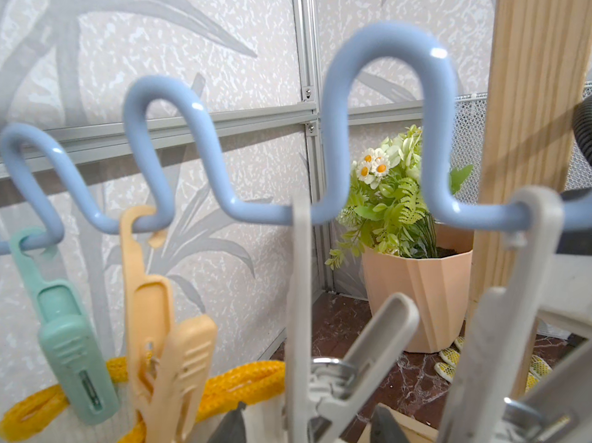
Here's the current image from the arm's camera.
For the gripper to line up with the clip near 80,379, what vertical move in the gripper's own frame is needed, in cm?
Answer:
0.7 centimetres up
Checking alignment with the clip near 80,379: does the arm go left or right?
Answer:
Left
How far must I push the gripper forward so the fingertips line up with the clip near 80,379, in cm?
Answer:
Approx. 1.0 centimetres
